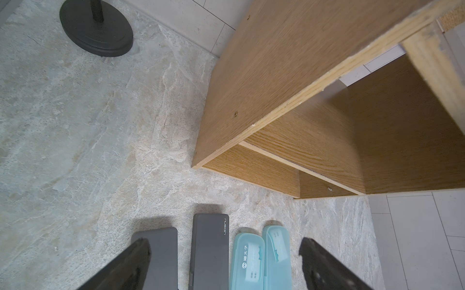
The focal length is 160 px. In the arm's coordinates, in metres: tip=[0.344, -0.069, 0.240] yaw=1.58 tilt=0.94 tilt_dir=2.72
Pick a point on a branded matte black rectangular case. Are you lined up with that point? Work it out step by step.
Branded matte black rectangular case: pixel (209, 275)
Spot straight below the gripper: (160, 224)
Error right in the image ~ 0.087 m
Error up in the image ~ -0.077 m
Image right, in the arm's axes = (cos(yaw), sin(yaw)) = (cos(1.58), sin(1.58)) = (-0.009, 1.000)
Image up, in the arm's axes = (-sin(yaw), cos(yaw)) = (-1.000, -0.009)
Move = error right * image right + error up * image up = 0.087 * (-0.009, 1.000) + (-0.077) * (-1.000, -0.009) = (0.076, 0.088) m
Goal = tip + move = (0.344, -0.069) + (0.076, 0.088) = (0.420, 0.019) m
Length of the move = sqrt(0.076**2 + 0.088**2) = 0.116 m
Lined up (within 0.02 m)? 0.116 >= 0.02, so no
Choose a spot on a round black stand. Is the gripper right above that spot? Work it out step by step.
Round black stand: pixel (97, 28)
Spot straight below the gripper: (160, 224)
Error right in the image ~ -0.155 m
Error up in the image ~ 0.317 m
Image right, in the arm's axes = (cos(yaw), sin(yaw)) = (cos(1.58), sin(1.58)) = (-0.009, 1.000)
Image up, in the arm's axes = (-sin(yaw), cos(yaw)) = (-1.000, -0.009)
Move = error right * image right + error up * image up = -0.155 * (-0.009, 1.000) + 0.317 * (-1.000, -0.009) = (-0.316, -0.158) m
Goal = tip + move = (0.344, -0.069) + (-0.316, -0.158) = (0.028, -0.227) m
Length of the move = sqrt((-0.316)**2 + (-0.158)**2) = 0.353 m
Lined up (within 0.02 m)? 0.353 >= 0.02, so no
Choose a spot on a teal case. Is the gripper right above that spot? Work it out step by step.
Teal case: pixel (260, 265)
Spot straight below the gripper: (160, 224)
Error right in the image ~ 0.205 m
Error up in the image ~ -0.077 m
Image right, in the arm's axes = (cos(yaw), sin(yaw)) = (cos(1.58), sin(1.58)) = (-0.009, 1.000)
Image up, in the arm's axes = (-sin(yaw), cos(yaw)) = (-1.000, -0.009)
Move = error right * image right + error up * image up = 0.205 * (-0.009, 1.000) + (-0.077) * (-1.000, -0.009) = (0.075, 0.206) m
Goal = tip + move = (0.344, -0.069) + (0.075, 0.206) = (0.419, 0.137) m
Length of the move = sqrt(0.075**2 + 0.206**2) = 0.219 m
Lined up (within 0.02 m)? 0.219 >= 0.02, so no
